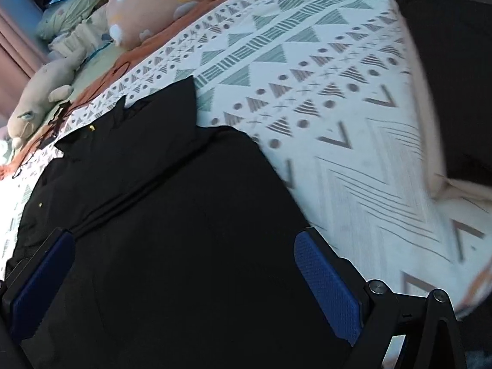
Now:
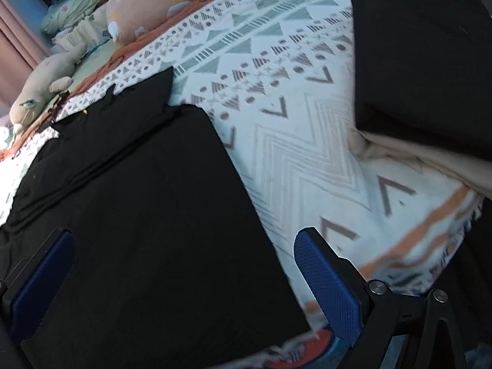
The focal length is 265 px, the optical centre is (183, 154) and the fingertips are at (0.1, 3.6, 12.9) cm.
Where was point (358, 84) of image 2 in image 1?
[438, 117]
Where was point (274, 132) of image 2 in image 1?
[340, 168]
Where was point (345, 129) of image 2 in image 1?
[421, 168]
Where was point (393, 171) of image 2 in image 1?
[465, 213]
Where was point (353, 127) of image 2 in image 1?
[439, 172]
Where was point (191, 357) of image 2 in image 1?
out of view
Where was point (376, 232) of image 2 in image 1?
[454, 283]
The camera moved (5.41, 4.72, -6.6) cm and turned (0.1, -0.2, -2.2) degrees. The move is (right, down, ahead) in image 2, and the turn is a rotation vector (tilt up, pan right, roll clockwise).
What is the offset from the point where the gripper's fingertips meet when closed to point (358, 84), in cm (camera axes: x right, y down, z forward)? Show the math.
In image 1: (438, 117)
Lens distortion: too large to triangulate
Estimated depth: about 18.9 cm
Right of the camera: about 15.4 cm
Down from the camera: about -6.1 cm
From the fingertips = (right, down, depth) - fingertips = (15.4, -6.1, 18.9) - (0.1, 3.6, 12.9) = (15.3, -9.7, 6.0) cm
If I closed now, would that point be between the fingertips? no
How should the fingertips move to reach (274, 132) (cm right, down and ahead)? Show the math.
In image 1: (340, 168)
Lens distortion: too large to triangulate
Estimated depth: about 30.8 cm
Right of the camera: about 11.2 cm
Down from the camera: about -2.6 cm
From the fingertips = (right, down, depth) - fingertips = (11.2, -2.6, 30.8) - (0.1, 3.6, 12.9) = (11.1, -6.2, 17.9) cm
If I closed now, would that point be between the fingertips? no
